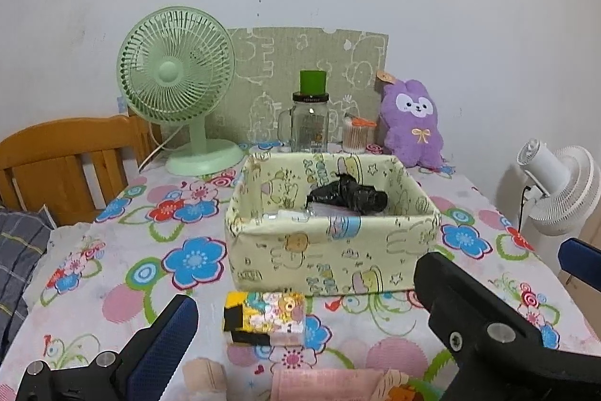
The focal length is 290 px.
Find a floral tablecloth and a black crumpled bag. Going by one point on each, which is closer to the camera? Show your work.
Floral tablecloth: at (124, 300), depth ≈ 26.5 cm
Black crumpled bag: at (348, 197), depth ≈ 34.7 cm
Depths: 26.5 < 34.7
Closer to the camera: floral tablecloth
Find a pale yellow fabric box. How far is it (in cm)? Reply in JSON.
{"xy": [328, 252], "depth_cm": 25.7}
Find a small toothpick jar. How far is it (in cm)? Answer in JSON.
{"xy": [355, 135], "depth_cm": 62.7}
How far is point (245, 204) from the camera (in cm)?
29.5
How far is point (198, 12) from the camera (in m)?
0.355
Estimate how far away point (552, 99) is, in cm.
66.8
